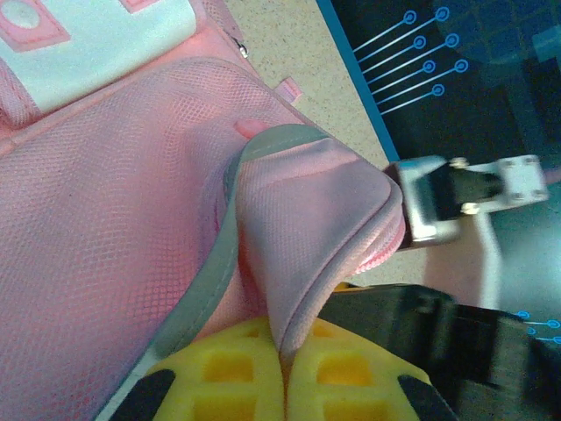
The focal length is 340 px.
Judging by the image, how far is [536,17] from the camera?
0.404m

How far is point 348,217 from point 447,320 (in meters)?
0.058

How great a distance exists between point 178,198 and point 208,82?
6.7 centimetres

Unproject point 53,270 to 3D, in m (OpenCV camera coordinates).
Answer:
(-0.074, 0.020, 0.111)

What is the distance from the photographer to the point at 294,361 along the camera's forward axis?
6.7 centimetres

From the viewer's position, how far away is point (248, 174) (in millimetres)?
108

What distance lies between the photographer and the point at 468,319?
111mm

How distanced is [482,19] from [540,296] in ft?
1.458

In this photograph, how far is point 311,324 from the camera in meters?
0.075

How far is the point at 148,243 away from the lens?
0.394 feet

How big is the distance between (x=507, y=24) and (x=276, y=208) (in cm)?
49.0

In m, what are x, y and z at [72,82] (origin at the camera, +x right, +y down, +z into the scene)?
(-0.090, -0.056, 0.146)

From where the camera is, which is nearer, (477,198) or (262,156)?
(262,156)

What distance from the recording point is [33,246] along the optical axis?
0.114 m

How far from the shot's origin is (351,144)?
0.482 m

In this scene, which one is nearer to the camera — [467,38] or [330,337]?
[330,337]

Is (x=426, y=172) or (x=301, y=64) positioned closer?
(x=426, y=172)

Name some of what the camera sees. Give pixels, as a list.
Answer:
- grey binding strip (206, 289)
